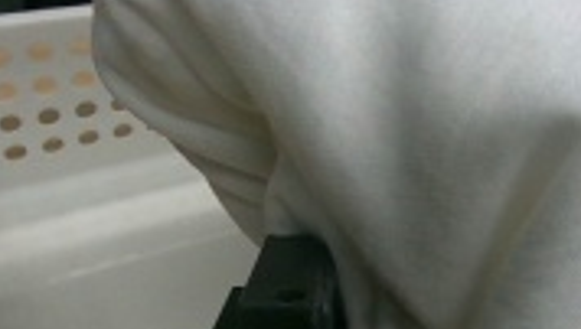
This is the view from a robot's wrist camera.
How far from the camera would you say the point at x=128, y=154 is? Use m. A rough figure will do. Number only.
0.34

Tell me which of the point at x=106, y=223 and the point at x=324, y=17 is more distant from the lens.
point at x=106, y=223

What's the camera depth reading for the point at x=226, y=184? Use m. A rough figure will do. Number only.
0.11

